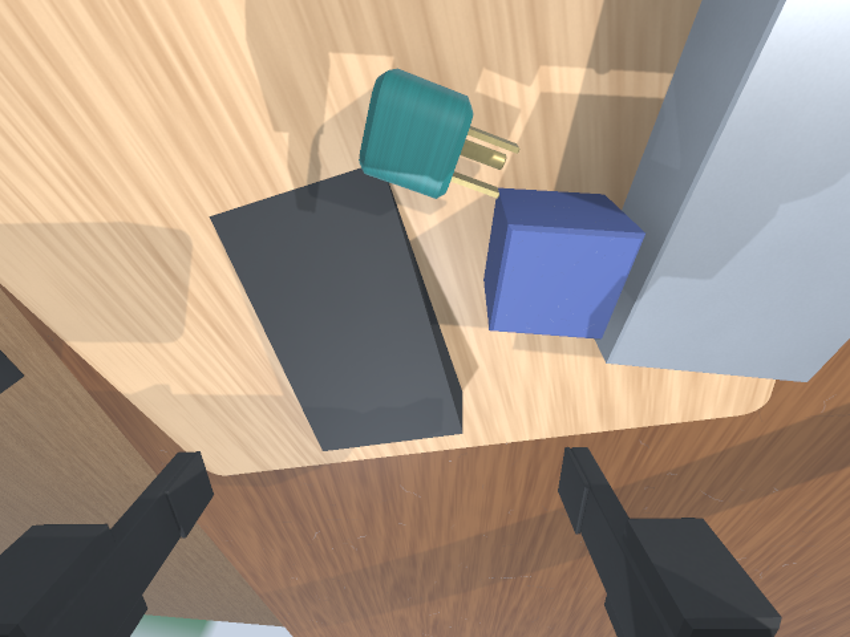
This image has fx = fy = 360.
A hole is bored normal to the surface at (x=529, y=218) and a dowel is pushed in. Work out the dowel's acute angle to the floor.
About 0°
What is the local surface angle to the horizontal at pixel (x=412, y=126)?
About 0°
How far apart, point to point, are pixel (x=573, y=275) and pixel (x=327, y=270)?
About 9 cm
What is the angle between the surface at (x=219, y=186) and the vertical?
About 90°
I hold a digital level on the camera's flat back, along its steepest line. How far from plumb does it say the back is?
About 54°
